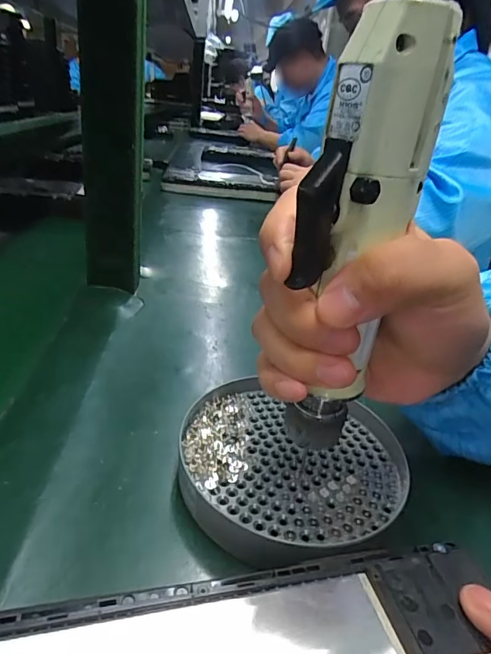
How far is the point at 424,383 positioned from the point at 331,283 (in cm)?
7.4

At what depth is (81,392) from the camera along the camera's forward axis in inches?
10.84

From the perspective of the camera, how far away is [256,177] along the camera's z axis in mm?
945

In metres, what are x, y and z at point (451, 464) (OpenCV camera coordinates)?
(0.117, 0.078, 0.263)

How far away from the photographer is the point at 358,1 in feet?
2.337

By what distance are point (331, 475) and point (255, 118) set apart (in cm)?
204.4

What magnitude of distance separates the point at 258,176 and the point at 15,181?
1.607 ft

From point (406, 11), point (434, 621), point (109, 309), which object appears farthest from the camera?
point (109, 309)

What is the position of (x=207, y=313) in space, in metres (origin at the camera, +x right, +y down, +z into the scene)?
(-0.034, -0.012, 0.396)

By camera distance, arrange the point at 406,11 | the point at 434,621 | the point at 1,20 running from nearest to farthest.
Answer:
the point at 406,11 → the point at 434,621 → the point at 1,20

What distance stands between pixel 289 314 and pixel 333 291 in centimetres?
1.9

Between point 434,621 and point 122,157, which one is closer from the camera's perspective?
point 434,621

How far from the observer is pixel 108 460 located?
23.4 centimetres

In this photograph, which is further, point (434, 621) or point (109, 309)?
point (109, 309)

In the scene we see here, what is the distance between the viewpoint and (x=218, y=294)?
1.421 ft

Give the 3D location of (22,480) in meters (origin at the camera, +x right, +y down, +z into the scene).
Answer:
(-0.106, 0.073, 0.212)

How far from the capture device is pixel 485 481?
0.254 metres

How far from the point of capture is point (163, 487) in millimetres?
225

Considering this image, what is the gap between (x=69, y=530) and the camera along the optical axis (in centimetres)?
19.6

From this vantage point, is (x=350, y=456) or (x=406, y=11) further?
(x=350, y=456)

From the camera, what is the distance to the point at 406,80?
13.3cm

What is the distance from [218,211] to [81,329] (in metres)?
0.451
